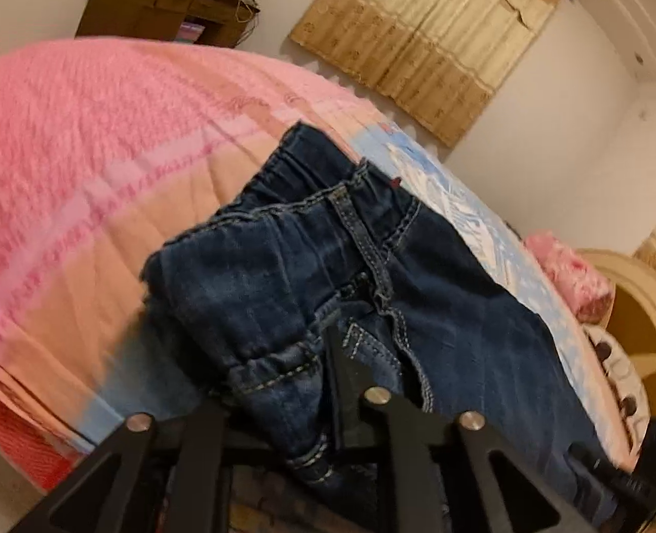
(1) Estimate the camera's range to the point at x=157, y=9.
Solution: about 952 mm
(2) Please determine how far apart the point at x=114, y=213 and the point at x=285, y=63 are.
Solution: about 497 mm
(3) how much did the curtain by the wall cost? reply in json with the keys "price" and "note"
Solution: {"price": null, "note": "can't tell the price from a photo"}
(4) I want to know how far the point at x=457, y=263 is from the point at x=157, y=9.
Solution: about 1726 mm
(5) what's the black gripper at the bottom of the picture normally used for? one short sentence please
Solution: it's used for grabbing and holding things.
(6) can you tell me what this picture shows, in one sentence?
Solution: a black gripper is at a pair of dark blue jeans lying on a colorful pink, orange and blue bed cover, with a patterned tan curtain on the wall behind.
